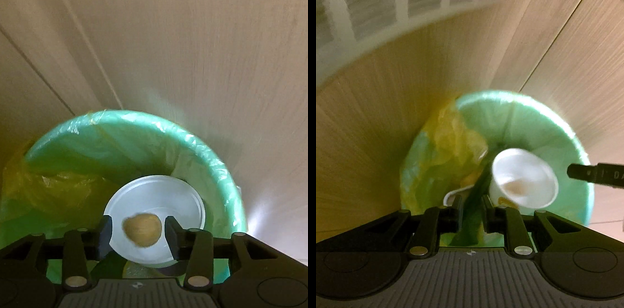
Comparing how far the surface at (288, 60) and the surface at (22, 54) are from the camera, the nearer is the surface at (288, 60).
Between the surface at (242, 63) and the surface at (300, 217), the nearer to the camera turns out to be the surface at (242, 63).
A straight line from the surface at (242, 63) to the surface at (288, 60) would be 31 mm long.
